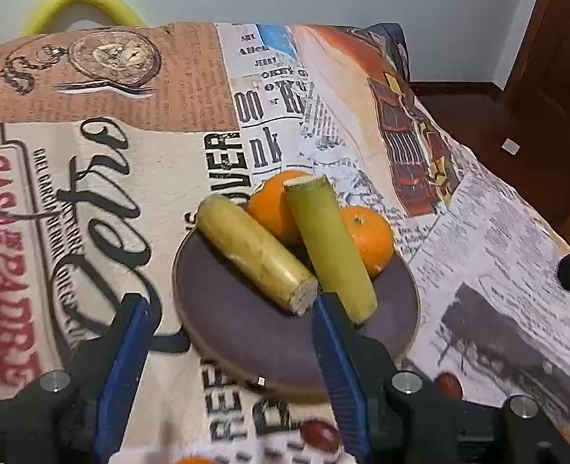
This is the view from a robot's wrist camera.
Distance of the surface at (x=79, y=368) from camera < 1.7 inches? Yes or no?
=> no
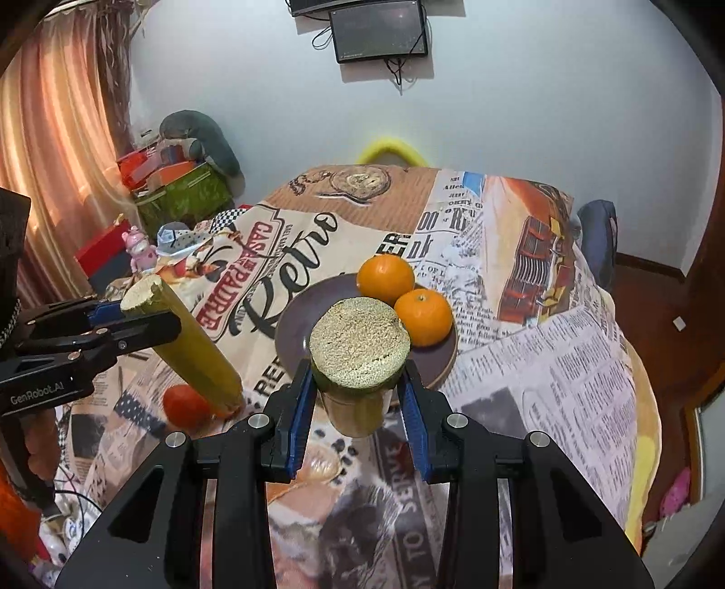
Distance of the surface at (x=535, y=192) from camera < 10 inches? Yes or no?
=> no
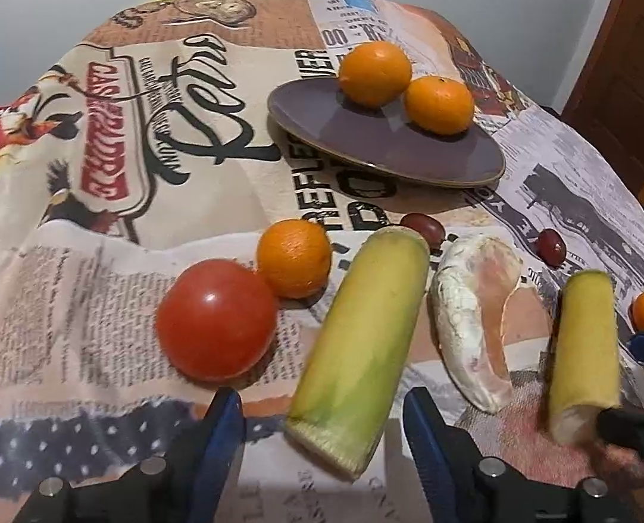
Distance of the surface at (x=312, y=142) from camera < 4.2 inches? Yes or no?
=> no
